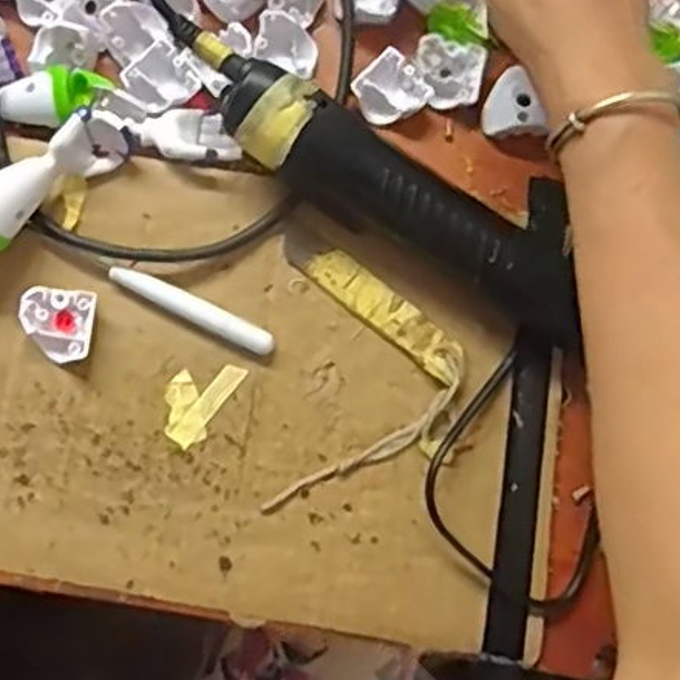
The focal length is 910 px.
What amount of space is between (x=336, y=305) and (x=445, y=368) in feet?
0.18

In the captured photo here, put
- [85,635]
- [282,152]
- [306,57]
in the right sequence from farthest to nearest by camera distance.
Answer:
[85,635] > [306,57] > [282,152]

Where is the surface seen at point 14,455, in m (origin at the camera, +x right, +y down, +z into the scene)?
(-0.144, 0.050, 0.400)

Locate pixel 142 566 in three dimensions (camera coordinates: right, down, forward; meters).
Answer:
(-0.085, 0.096, 0.397)

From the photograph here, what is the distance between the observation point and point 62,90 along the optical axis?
41.1 centimetres

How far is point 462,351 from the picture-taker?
16.19 inches

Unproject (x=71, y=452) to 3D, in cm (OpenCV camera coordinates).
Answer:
(-11.8, 4.9, 40.1)

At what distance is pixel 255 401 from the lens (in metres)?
0.41

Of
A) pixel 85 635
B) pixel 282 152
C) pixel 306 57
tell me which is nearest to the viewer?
pixel 282 152

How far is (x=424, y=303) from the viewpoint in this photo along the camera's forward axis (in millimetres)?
415

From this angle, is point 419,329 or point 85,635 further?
point 85,635

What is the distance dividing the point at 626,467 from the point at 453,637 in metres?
0.12

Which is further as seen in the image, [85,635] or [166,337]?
[85,635]

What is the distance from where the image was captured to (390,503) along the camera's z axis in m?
0.41

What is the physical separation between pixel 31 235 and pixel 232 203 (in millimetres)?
95

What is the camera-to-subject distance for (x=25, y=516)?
397mm

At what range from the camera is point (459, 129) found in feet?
1.43

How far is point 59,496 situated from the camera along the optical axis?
39.9 centimetres

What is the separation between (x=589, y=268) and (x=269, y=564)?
0.18 m

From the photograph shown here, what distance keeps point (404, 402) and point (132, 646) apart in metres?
0.34

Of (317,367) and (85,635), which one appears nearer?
(317,367)

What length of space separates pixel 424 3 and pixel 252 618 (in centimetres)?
29.4

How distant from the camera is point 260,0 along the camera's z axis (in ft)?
1.42
